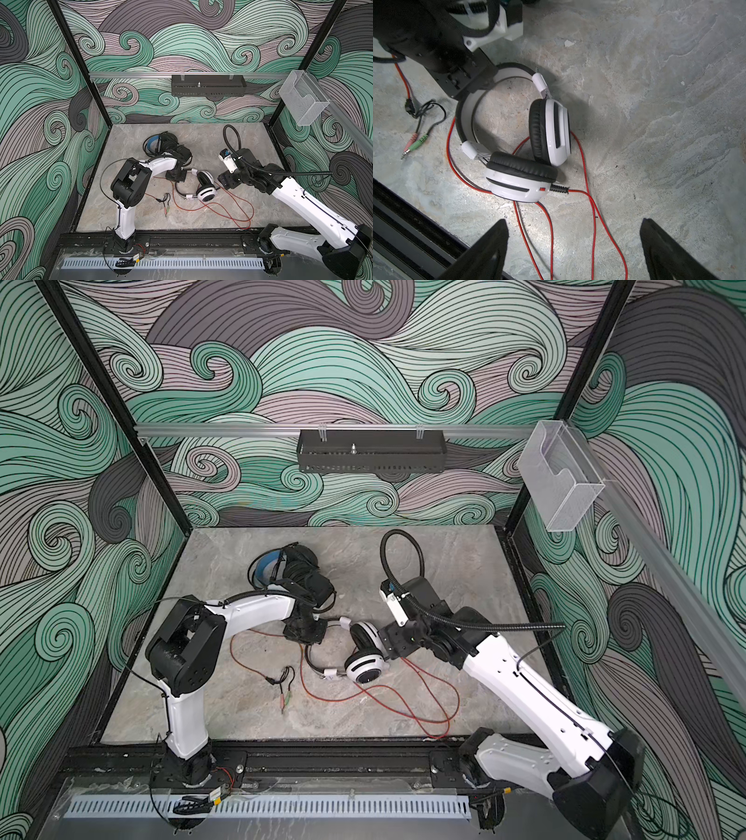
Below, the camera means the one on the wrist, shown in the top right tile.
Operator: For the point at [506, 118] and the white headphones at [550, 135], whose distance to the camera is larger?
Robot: The point at [506, 118]
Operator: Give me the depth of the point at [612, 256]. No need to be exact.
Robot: About 27 centimeters
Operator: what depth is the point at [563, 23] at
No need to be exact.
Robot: About 33 centimeters
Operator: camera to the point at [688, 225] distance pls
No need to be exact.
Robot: About 27 centimeters
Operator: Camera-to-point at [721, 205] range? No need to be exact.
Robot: About 27 centimeters
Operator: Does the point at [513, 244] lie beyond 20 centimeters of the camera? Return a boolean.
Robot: True
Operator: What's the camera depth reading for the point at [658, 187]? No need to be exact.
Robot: About 28 centimeters
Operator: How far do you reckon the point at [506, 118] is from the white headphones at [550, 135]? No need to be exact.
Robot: About 14 centimeters
